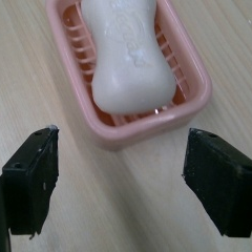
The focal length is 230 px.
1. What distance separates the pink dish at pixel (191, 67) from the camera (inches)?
6.1 inches, roughly.
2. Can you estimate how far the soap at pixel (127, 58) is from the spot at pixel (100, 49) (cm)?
I'd say 1.8 centimeters.
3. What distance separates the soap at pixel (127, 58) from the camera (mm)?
Maybe 132 millimeters.
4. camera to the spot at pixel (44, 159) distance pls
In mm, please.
That's 77 millimeters.
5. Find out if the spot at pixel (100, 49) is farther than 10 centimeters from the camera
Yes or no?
yes
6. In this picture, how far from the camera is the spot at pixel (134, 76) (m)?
Looks like 0.131 meters.
